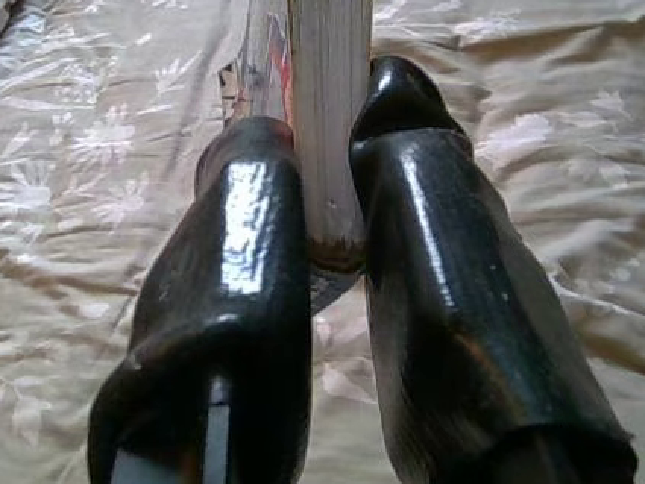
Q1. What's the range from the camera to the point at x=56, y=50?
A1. I'd say 76.0 cm.

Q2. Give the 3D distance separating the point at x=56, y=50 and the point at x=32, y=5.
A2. Estimated: 14.3 cm.

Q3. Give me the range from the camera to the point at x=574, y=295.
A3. Depth: 40.6 cm.

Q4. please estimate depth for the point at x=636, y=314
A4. It's roughly 39.4 cm from the lens.

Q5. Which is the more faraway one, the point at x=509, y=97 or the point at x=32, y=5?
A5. Probably the point at x=32, y=5.

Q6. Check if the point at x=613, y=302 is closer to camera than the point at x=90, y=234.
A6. yes

